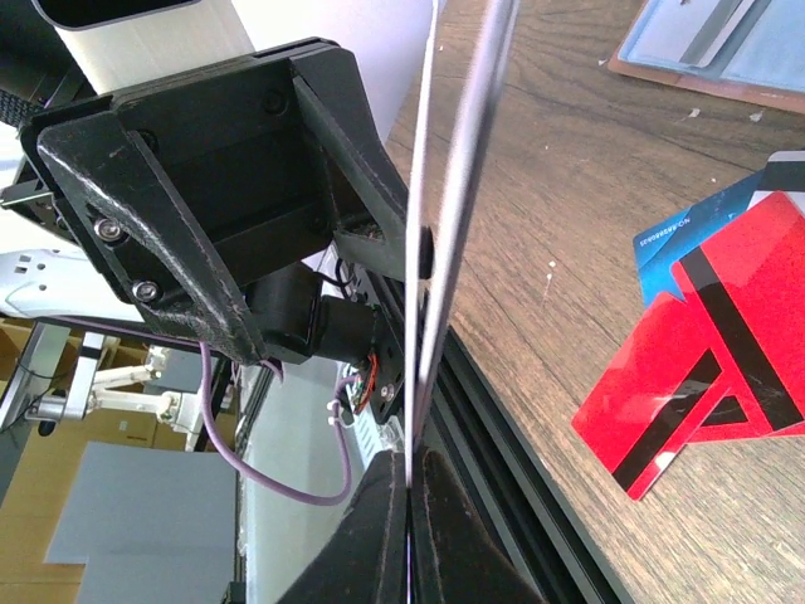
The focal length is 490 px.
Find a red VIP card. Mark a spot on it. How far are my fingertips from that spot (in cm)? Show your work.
Where the fingertips would meet: pixel (408, 479), depth ≈ 9.5 cm
Red VIP card: pixel (708, 368), depth ≈ 20.7 cm
Forward = object depth - fingertip depth = 20.7 - 9.5 = 11.2 cm
Right of the fingertips ≈ 13.0 cm
Down from the fingertips ≈ -0.6 cm
Straight-line distance = √(forward² + right² + down²) = √(11.2² + 13.0² + (-0.6)²) = 17.2 cm
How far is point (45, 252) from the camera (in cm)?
40.3
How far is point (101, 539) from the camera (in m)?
3.12
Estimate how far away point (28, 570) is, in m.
2.89
